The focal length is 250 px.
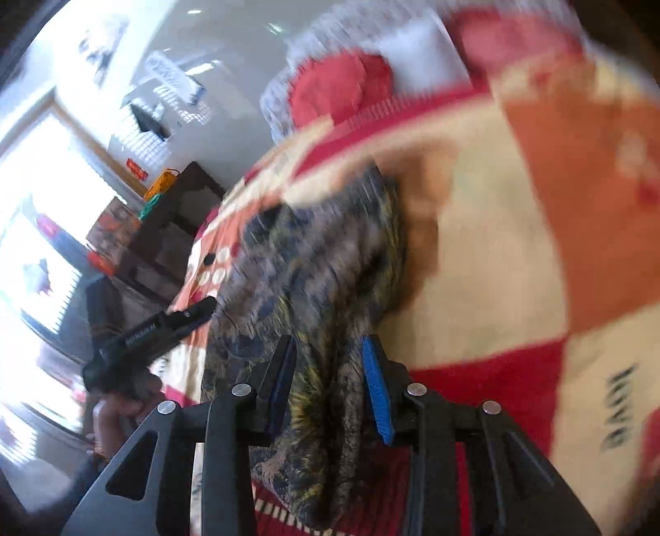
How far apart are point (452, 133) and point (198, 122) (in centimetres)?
170.7

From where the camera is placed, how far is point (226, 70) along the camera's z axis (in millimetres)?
956

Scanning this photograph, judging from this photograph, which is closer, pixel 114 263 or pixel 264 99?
pixel 264 99

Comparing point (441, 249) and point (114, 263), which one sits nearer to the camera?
point (441, 249)

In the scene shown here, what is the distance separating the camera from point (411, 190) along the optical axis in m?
0.214

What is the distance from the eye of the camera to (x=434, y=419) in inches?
2.52

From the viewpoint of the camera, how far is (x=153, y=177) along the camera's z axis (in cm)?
179.6

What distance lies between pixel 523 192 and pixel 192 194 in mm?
2062

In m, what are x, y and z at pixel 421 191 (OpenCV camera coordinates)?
(0.080, -0.075, 0.205)

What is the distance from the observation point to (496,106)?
0.195 metres

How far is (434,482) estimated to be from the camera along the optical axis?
0.042 metres

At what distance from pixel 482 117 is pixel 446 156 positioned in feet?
0.274

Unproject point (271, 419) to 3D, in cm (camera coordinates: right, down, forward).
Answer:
(-1.9, 4.6, 7.2)

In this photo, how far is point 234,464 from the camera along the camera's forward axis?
48 mm

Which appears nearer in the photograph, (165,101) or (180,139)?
(165,101)

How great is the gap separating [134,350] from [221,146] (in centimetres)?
170.5

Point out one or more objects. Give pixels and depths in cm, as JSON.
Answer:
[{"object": "blanket", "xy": [495, 268], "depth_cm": 14.6}]

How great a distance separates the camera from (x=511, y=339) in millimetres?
124
